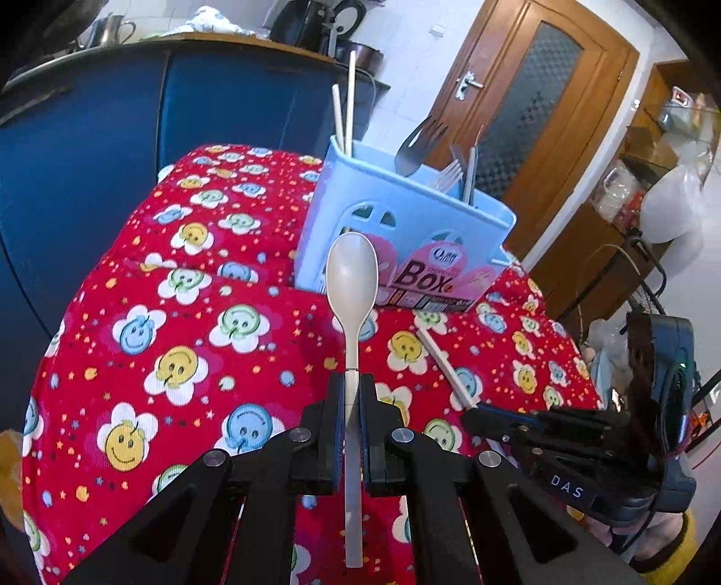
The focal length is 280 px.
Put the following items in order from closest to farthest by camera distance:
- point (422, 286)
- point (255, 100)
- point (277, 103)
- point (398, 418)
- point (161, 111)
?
1. point (398, 418)
2. point (422, 286)
3. point (161, 111)
4. point (255, 100)
5. point (277, 103)

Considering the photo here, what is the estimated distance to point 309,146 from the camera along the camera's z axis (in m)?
0.974

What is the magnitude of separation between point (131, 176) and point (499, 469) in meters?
0.667

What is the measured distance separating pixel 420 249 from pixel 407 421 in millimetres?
122

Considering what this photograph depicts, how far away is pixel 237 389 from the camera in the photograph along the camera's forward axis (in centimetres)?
14.7

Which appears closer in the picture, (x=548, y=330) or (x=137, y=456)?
(x=137, y=456)

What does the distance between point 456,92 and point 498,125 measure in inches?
10.68

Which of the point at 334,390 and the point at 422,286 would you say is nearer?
the point at 334,390

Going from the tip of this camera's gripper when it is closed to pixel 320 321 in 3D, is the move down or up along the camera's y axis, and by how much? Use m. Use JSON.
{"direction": "up", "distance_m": 0.025}

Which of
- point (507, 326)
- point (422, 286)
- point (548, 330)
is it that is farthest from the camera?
point (548, 330)

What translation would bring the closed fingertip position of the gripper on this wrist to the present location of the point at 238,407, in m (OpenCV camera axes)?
(-0.065, 0.021, 0.010)

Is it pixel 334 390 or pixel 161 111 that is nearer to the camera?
pixel 334 390

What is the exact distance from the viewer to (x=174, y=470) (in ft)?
0.337

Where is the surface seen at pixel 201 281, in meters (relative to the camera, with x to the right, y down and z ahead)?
(-0.114, -0.020, 0.186)

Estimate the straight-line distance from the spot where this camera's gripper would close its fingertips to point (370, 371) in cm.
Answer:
5.6

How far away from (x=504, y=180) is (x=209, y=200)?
58.06 inches

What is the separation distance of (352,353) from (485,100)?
4.959 ft

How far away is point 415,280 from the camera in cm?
22.2

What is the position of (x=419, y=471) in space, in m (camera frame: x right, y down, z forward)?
(0.017, 0.044, 0.064)

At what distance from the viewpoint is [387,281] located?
0.716 ft

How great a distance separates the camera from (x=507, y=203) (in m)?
1.286

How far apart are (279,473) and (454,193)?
0.251 m

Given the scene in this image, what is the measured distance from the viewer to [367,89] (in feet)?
3.308

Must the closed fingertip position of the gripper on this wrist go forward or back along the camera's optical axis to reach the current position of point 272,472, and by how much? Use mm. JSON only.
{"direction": "back", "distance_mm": 68}

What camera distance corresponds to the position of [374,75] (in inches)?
41.83

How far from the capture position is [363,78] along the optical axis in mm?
910

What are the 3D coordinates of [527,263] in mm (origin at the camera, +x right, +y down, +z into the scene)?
(1012, -264, 1393)
